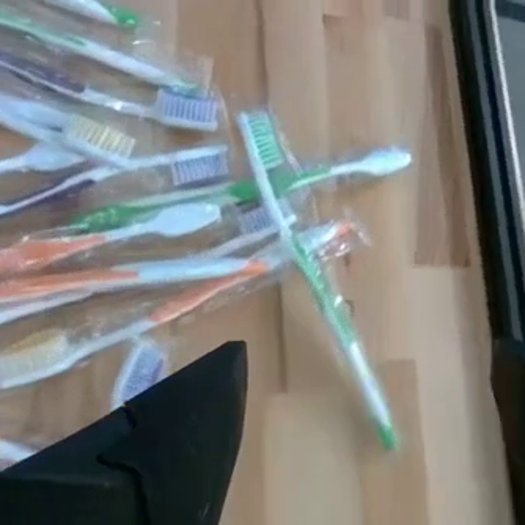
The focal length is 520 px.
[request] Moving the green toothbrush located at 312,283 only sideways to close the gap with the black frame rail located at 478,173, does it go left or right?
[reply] right
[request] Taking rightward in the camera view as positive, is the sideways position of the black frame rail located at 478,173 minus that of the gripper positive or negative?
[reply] positive
